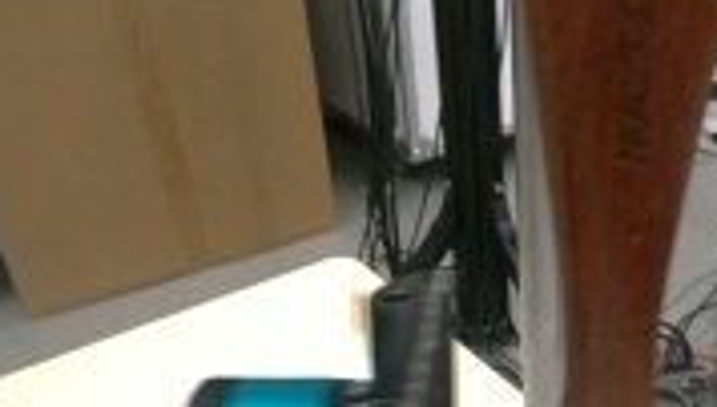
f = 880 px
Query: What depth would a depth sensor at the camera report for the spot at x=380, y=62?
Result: about 4.8 feet
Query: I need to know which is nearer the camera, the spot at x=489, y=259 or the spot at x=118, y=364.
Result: the spot at x=118, y=364
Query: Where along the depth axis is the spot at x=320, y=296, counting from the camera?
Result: about 2.4 feet
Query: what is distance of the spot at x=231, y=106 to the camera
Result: about 6.7 feet
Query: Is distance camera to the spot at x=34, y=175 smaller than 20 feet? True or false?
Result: true
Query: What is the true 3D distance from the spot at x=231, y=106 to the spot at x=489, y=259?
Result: about 2.5 feet
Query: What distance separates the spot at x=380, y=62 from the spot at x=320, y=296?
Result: about 2.5 feet
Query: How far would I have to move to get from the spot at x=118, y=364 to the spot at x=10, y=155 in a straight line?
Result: about 4.4 feet
